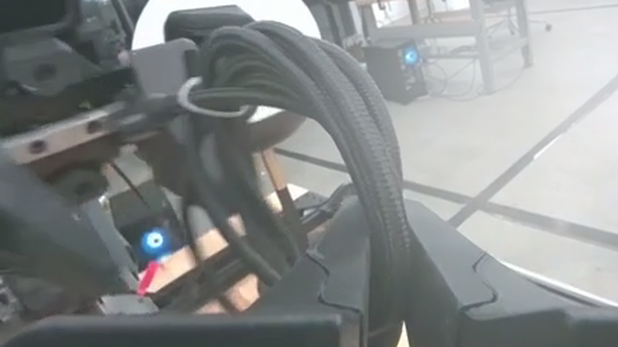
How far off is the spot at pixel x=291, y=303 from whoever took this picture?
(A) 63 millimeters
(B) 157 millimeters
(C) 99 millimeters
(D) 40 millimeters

(A)

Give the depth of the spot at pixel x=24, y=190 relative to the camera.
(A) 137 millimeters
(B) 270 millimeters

(A)

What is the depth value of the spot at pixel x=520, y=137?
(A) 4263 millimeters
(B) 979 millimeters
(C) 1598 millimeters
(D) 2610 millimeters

(D)

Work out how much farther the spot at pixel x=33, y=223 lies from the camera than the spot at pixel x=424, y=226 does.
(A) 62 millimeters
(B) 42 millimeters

(B)

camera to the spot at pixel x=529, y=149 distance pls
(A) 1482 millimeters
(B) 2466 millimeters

(B)

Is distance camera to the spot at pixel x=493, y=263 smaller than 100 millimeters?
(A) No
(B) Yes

(B)

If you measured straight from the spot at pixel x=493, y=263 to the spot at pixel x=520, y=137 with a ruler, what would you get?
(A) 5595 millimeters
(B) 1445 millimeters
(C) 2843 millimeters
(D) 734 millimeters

(C)

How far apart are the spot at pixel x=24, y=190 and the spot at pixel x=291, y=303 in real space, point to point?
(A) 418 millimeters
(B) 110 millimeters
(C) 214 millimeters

(B)

